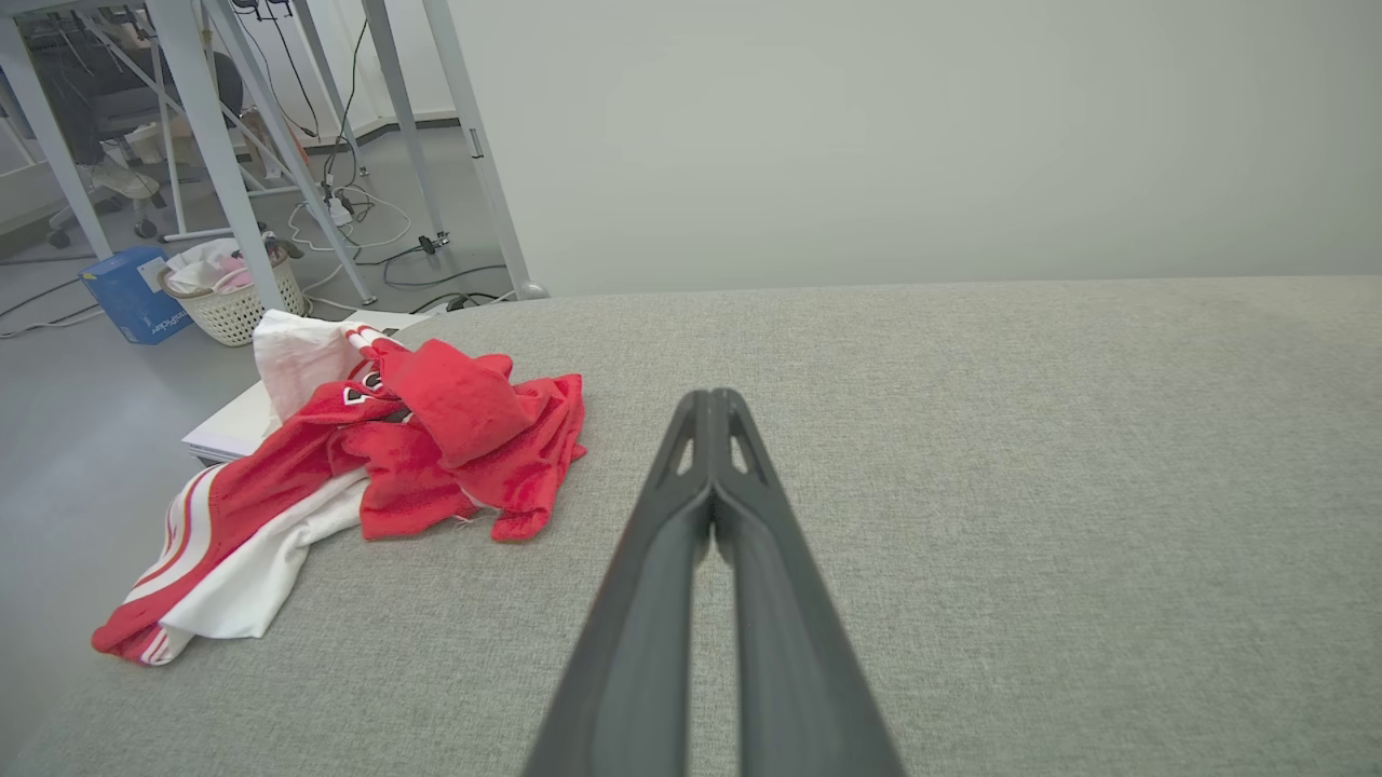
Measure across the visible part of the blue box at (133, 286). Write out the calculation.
True size ≈ 21.4 cm
Edge pixels: (117, 253), (160, 340)
Size in pixels = √((160 − 117)² + (340 − 253)²) = 97 px
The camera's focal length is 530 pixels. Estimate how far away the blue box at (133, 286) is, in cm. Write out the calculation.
Distance = focal length × true size ÷ size in pixels = 530 × 21.4 ÷ 97 = 116.9 cm
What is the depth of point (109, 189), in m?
1.919
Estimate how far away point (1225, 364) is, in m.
0.318
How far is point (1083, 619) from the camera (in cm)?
20.7
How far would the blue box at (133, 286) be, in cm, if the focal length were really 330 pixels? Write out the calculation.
Distance = focal length × true size ÷ size in pixels = 330 × 21.4 ÷ 97 = 72.8 cm
